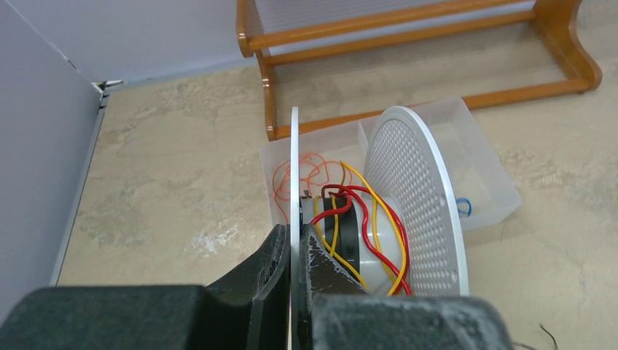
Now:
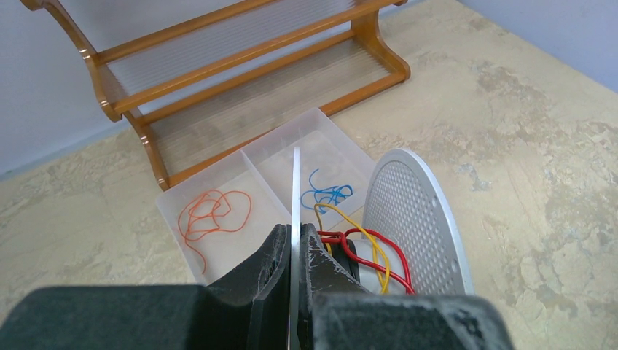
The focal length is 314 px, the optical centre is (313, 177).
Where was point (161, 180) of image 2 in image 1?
[270, 128]
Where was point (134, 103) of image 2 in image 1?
[268, 43]
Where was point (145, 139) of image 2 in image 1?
[266, 82]
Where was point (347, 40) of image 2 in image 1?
[521, 23]
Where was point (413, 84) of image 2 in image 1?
[596, 99]
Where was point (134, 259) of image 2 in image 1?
[224, 197]
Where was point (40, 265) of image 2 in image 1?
[150, 171]
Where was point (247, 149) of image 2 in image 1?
[365, 123]
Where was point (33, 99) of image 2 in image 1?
[182, 16]
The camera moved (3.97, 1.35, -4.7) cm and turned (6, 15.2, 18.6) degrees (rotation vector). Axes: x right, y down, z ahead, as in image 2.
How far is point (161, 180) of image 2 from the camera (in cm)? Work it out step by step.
Match in image 1: (270, 128)
Lens distortion: small
Without the rotation = (270, 128) rotated by (-6, -15.2, -18.6) degrees = (173, 190)
Parallax in x = 173 - 161 = 12 px
Pixels from centre = 173 - 313 = -140 px
Depth = (focal length * move right - pixels from centre * move ahead) / parallax = (314 * 3.97 - (-140) * (-4.7)) / 12 = (1246.58 - 658) / 12 = 588.58 / 12 = 49.0 cm
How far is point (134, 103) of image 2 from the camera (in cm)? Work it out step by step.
Match in image 1: (268, 43)
Lens distortion: small
Without the rotation = (268, 43) rotated by (-6, -15.2, -18.6) degrees = (143, 106)
Parallax in x = 143 - 134 = 9 px, too small to triangulate
Depth by eye: about 41.4 cm
